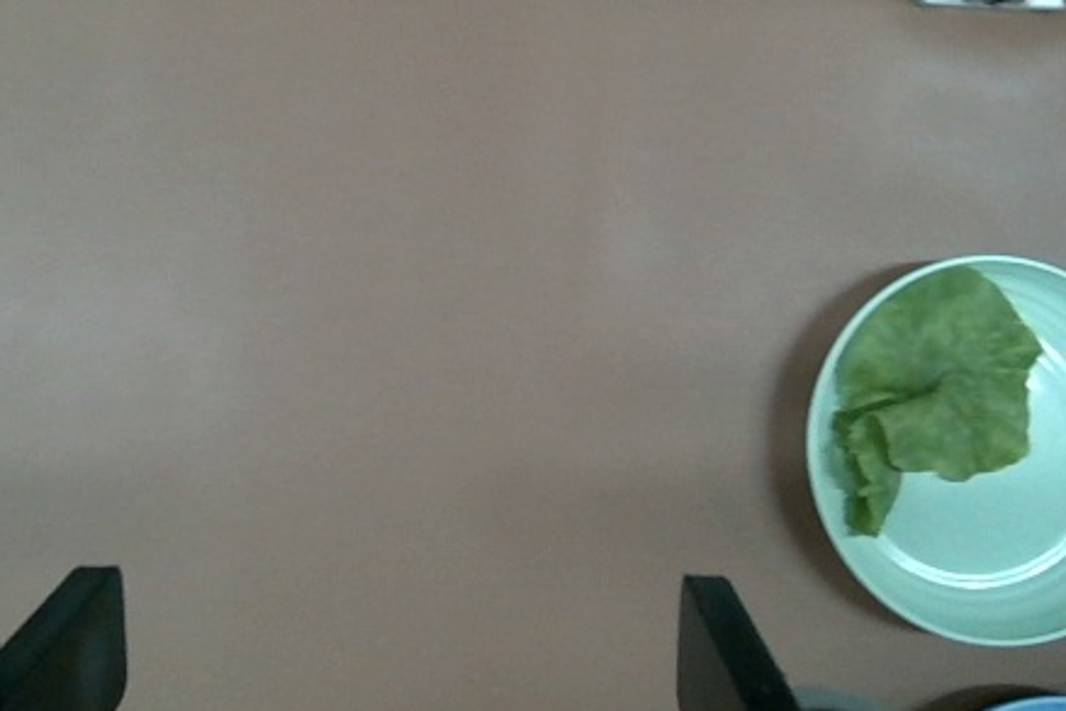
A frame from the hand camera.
Operator: Let me know the depth of the lettuce seen at [933, 368].
[A] 28.1 cm
[B] 86.2 cm
[C] 49.2 cm
[D] 151.0 cm
Robot: C
Operator: I'd like to know the width of the lettuce seen at [933, 368].
[A] 8.5 cm
[B] 12.0 cm
Robot: B
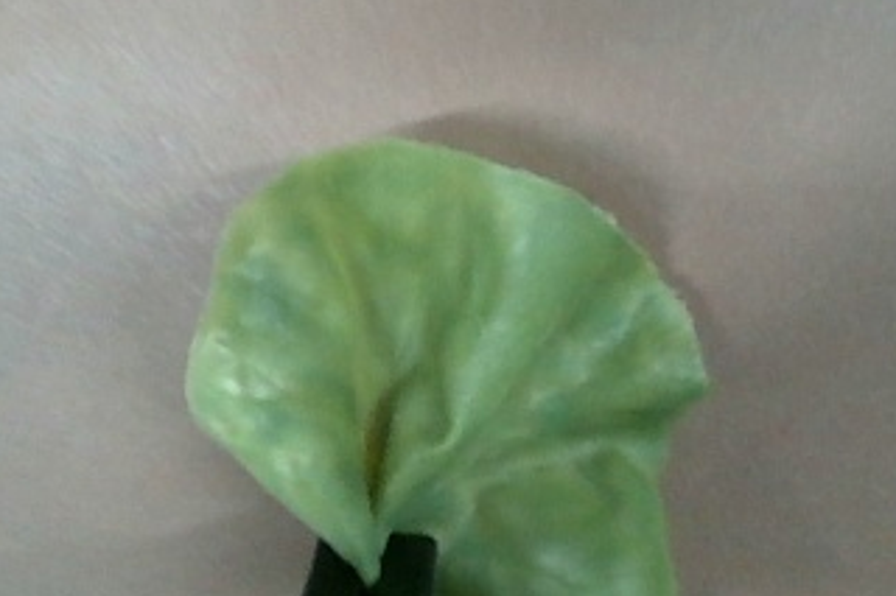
Operator: Let me know the depth of the leaf seen at [438, 351].
[A] 6.5 cm
[B] 10.0 cm
[C] 15.3 cm
[D] 23.6 cm
Robot: C
Operator: I'd like to know the width of the leaf seen at [438, 351].
[A] 2.3 cm
[B] 4.3 cm
[C] 8.0 cm
[D] 1.2 cm
Robot: C
